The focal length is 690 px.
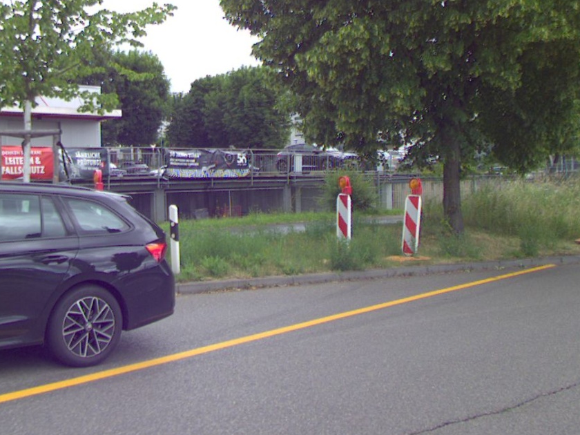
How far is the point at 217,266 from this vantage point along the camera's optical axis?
9888 mm

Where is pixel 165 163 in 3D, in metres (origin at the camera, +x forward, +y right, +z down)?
(22.56, -4.14, -1.72)

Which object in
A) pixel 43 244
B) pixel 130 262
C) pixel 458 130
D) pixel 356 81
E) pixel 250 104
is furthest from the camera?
pixel 250 104

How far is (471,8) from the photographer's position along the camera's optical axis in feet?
41.3

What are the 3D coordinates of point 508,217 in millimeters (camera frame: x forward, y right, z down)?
(18525, 5268, -45)

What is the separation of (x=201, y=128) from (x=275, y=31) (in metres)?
61.8

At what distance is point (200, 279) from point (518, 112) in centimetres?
1143

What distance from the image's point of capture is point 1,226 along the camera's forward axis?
202 inches

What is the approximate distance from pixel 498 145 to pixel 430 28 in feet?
19.3

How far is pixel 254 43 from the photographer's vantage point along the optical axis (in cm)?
1458

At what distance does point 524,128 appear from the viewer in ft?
55.7

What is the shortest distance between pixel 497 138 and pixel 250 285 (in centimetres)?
1072

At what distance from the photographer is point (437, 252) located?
44.5 ft

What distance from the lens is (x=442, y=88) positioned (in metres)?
15.5

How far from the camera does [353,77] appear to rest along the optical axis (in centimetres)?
1363

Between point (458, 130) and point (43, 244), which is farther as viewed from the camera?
point (458, 130)

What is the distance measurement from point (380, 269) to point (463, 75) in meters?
5.44

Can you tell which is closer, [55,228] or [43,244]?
[43,244]

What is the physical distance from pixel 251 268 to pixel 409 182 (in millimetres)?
24159

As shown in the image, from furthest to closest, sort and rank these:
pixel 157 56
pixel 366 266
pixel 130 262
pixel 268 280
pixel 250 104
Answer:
pixel 157 56 > pixel 250 104 > pixel 366 266 > pixel 268 280 > pixel 130 262

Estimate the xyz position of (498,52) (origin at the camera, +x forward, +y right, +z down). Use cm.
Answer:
(1335, 369, -292)

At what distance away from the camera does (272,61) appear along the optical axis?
15.6m
